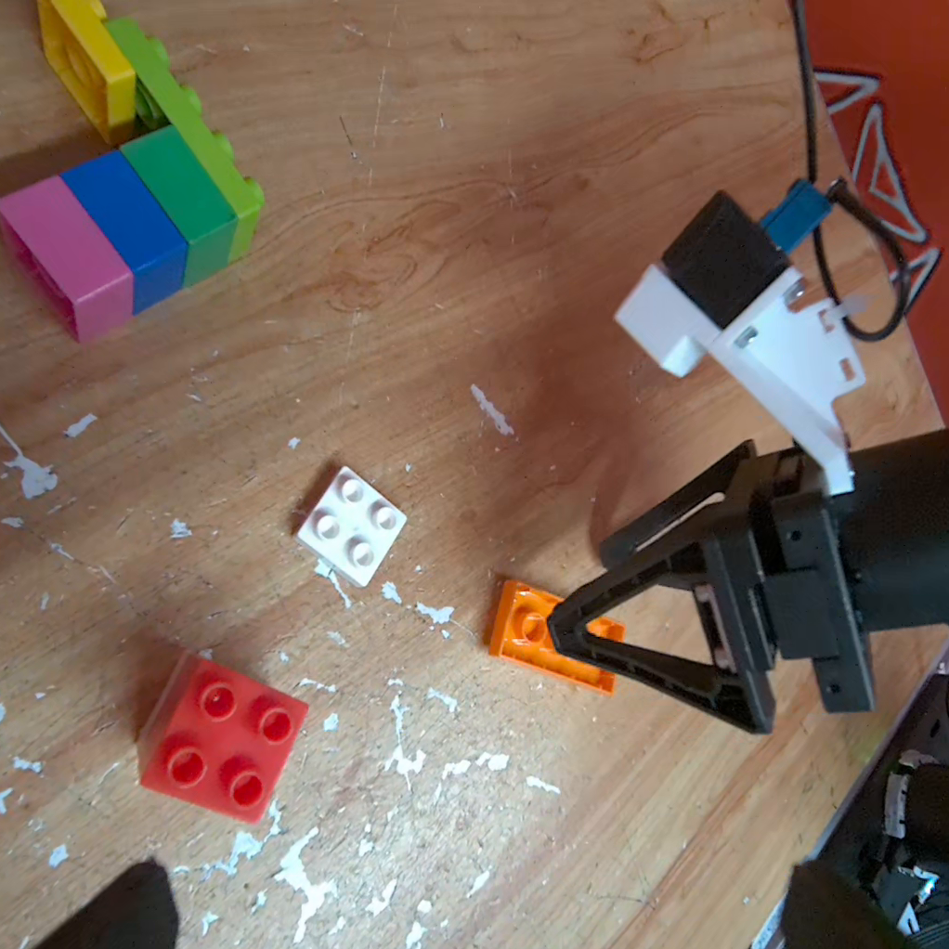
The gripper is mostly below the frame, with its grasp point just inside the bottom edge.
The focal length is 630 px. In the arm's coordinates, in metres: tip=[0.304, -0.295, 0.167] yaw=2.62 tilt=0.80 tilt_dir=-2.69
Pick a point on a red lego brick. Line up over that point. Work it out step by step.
Red lego brick: pixel (221, 740)
Spot straight below the gripper: (268, 754)
Gap right in the image ≈ -0.024 m
Gap up in the image ≈ 0.012 m
Image right, in the arm's axes = (cos(yaw), sin(yaw)) = (cos(2.62), sin(2.62)) = (-0.867, 0.498)
Image up, in the arm's axes = (-sin(yaw), cos(yaw)) = (-0.498, -0.867)
Move = gap right * image right + gap up * image up = -0.024 * (-0.867, 0.498) + 0.012 * (-0.498, -0.867) = (0.015, -0.022) m
Target = tip + move = (0.304, -0.295) + (0.015, -0.022) = (0.319, -0.317) m
Length of the move = sqrt(0.015^2 + (-0.022)^2) = 0.027 m
Lined up already (within 0.02 m)? 0.027 >= 0.02, so no
